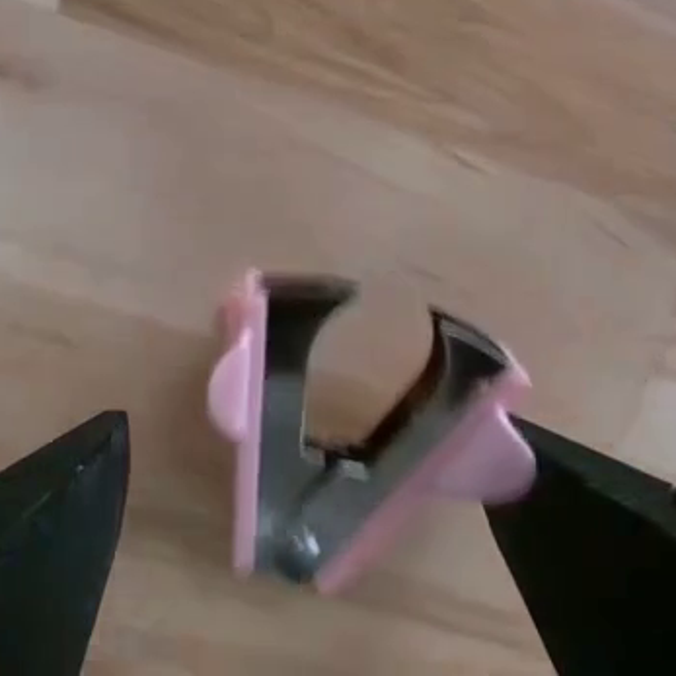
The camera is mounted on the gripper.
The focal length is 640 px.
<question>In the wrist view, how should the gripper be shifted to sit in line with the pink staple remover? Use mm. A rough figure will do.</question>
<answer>Right: 2 mm / down: 10 mm.</answer>
